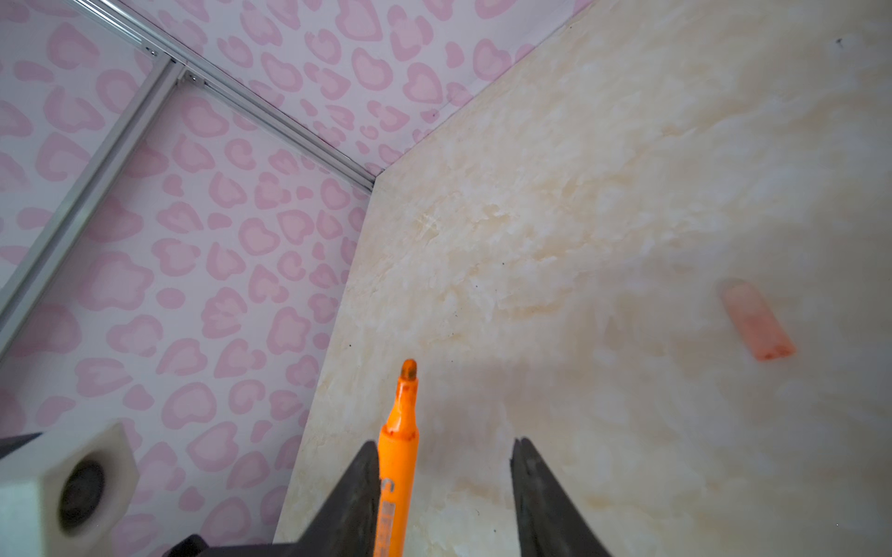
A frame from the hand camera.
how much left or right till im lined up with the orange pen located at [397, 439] Left 1.5 cm.
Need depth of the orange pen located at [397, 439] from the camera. 11.3 cm.
